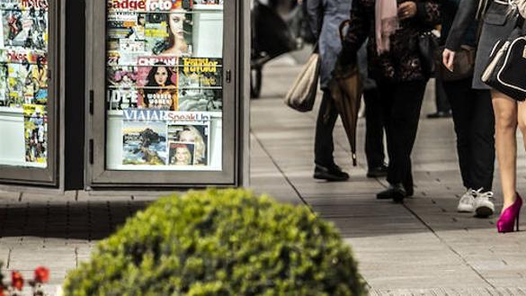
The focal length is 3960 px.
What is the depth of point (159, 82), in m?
19.969
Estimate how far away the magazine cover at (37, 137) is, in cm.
1978.1
